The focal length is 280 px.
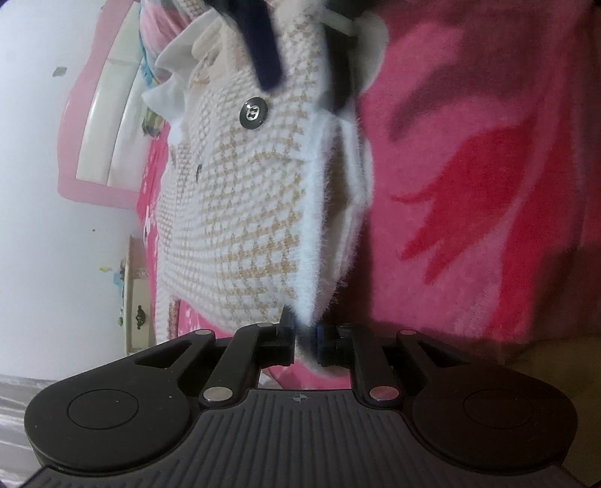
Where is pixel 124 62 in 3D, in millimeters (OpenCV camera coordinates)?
(-817, -846, 886)

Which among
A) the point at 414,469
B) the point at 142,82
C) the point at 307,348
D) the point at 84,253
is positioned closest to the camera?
the point at 414,469

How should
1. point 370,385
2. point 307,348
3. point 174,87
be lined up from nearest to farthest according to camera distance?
point 370,385
point 307,348
point 174,87

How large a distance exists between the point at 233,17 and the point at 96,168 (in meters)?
1.427

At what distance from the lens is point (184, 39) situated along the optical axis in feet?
1.216

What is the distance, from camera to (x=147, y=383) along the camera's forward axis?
5.9cm

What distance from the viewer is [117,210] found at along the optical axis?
1.263 m

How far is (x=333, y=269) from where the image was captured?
0.425ft

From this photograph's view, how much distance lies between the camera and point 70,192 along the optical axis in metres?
1.049

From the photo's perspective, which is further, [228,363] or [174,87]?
[174,87]

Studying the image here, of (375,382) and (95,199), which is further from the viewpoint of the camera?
(95,199)

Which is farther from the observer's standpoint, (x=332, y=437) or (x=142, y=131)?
(x=142, y=131)

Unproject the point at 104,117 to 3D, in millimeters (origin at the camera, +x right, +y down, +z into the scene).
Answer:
(-927, -609, 968)

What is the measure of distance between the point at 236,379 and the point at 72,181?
1.531m

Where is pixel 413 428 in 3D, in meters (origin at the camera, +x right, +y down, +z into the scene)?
(0.024, 0.039, 0.048)

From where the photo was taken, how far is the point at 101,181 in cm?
110.1

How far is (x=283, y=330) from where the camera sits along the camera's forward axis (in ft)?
0.346

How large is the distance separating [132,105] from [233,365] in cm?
138.7

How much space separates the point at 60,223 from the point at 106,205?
333 millimetres

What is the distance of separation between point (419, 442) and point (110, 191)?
150.8 cm

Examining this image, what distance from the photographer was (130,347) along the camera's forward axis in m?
1.220

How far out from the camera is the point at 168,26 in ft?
1.208

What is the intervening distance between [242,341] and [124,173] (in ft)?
4.594
